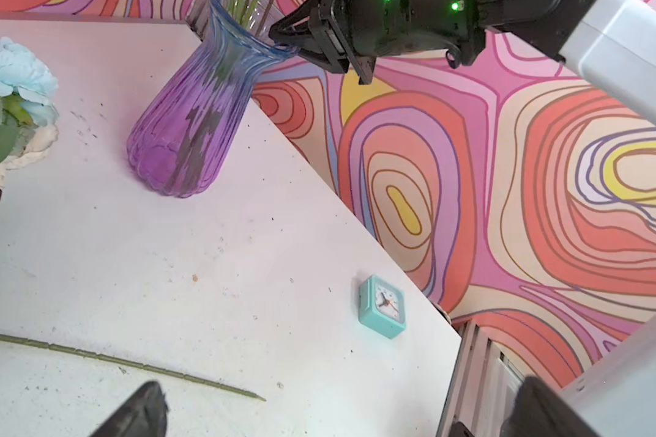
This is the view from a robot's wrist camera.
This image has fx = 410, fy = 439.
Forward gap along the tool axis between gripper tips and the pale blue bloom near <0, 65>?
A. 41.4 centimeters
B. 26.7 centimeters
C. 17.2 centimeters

B.

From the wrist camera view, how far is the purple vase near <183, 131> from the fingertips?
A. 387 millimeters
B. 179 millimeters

A.

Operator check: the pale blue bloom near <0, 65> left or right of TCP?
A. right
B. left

B.

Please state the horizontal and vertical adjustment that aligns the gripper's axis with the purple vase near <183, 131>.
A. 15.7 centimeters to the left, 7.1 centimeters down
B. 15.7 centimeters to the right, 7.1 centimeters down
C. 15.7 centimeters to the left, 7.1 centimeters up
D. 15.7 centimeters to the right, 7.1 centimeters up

A.

